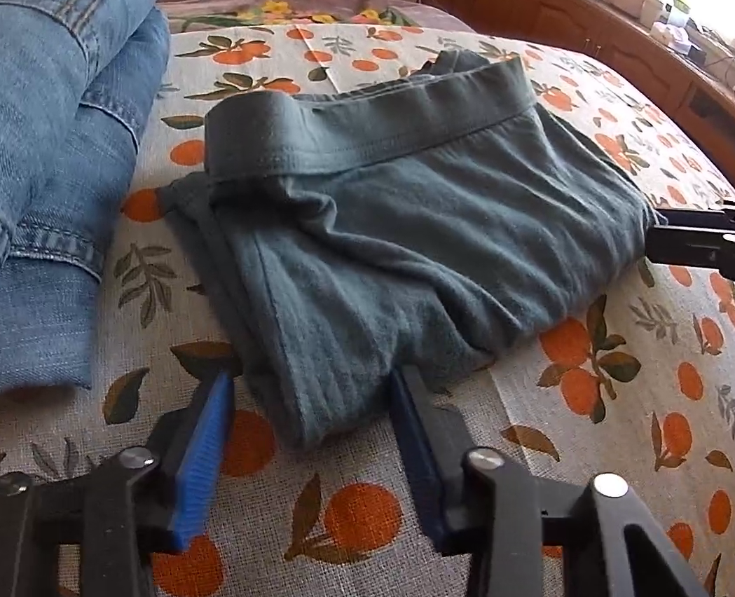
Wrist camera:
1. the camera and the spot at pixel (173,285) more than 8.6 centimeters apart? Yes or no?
Yes
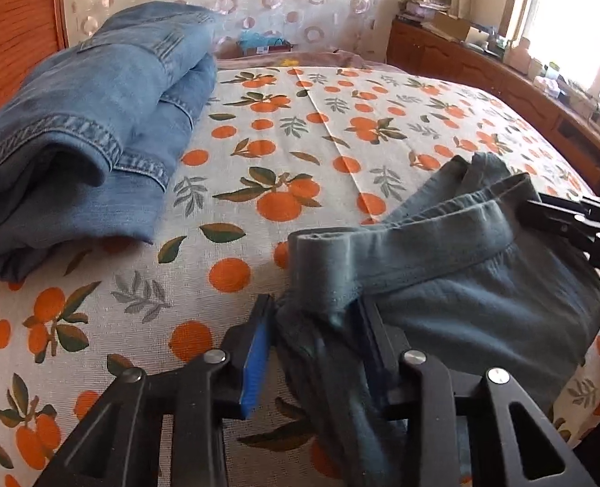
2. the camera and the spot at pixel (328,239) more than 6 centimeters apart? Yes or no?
Yes
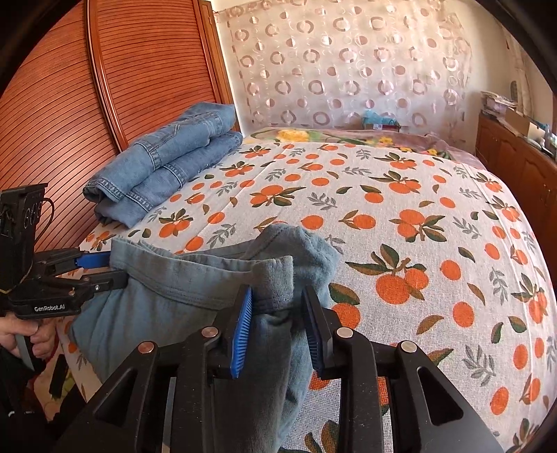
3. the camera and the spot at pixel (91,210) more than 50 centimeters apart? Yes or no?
Yes
